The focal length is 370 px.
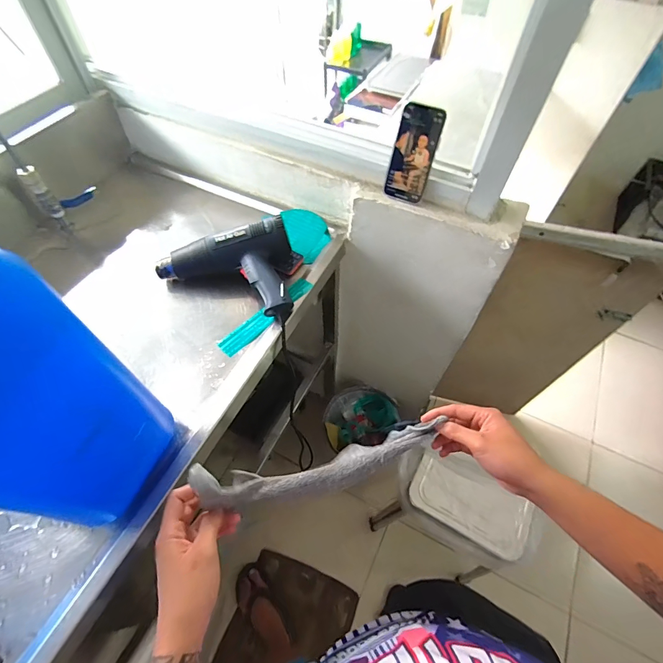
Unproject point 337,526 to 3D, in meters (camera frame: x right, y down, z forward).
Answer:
(0.019, 0.643, 1.211)

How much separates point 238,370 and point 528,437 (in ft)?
3.909

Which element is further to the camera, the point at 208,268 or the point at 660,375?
the point at 660,375

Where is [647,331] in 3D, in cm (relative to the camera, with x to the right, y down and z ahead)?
(126.0, -0.1, 146.4)

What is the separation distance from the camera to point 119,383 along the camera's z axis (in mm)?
402

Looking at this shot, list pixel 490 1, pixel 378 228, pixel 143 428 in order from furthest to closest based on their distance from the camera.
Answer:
pixel 490 1 > pixel 378 228 > pixel 143 428

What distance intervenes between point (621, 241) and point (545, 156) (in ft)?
2.067

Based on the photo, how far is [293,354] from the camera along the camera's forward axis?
3.959 ft

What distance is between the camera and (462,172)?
60.3 cm

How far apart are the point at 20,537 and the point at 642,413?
5.817 ft

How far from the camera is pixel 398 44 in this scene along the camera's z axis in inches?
77.84

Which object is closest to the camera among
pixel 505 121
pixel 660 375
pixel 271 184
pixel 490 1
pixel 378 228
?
pixel 505 121

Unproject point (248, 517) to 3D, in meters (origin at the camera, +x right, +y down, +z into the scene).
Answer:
(-0.197, 0.443, 0.875)

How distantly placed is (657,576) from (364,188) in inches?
24.41

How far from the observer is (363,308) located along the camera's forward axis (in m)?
0.899

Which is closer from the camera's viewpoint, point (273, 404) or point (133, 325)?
point (133, 325)

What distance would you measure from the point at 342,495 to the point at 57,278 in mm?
1040

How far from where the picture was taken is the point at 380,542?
3.875 ft

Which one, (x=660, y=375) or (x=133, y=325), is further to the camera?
(x=660, y=375)

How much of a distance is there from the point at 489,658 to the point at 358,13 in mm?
2573

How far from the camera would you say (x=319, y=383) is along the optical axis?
1451 mm

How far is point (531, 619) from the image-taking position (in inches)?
42.88

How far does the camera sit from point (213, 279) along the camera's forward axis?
27.68 inches
